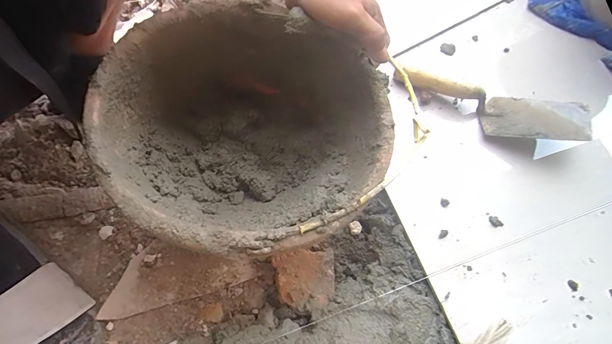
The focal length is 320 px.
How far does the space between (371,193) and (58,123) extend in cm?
47.5

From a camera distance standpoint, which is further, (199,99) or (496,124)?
(496,124)

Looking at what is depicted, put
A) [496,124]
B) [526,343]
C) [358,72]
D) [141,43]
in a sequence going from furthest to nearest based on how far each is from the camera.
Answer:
[496,124]
[526,343]
[358,72]
[141,43]

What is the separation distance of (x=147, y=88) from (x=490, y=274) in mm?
476

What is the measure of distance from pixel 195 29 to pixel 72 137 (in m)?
0.291

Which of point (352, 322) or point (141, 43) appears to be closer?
point (141, 43)

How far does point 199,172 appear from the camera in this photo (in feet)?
1.326

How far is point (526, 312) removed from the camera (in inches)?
15.85

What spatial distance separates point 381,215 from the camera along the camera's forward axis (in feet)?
1.489

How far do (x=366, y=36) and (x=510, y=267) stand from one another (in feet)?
1.159

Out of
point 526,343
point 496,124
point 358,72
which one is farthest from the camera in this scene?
point 496,124

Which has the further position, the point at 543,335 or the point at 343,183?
the point at 543,335

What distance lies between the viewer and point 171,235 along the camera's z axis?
0.272m

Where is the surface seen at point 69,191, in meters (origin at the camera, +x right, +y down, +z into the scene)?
(-0.343, 0.029, 0.464)

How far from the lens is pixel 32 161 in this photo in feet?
1.529

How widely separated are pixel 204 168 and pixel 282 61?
17.5 cm

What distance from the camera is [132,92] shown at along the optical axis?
1.089 ft

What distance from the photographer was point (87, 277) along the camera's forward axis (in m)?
0.431

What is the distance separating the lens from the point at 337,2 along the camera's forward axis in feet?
0.988

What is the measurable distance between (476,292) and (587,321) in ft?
0.466

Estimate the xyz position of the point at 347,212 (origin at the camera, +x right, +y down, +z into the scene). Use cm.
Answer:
(3.9, 3.8, 30.0)

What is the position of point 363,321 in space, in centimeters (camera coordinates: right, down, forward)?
(7.0, 18.1, 38.6)

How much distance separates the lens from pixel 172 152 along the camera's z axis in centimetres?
38.8
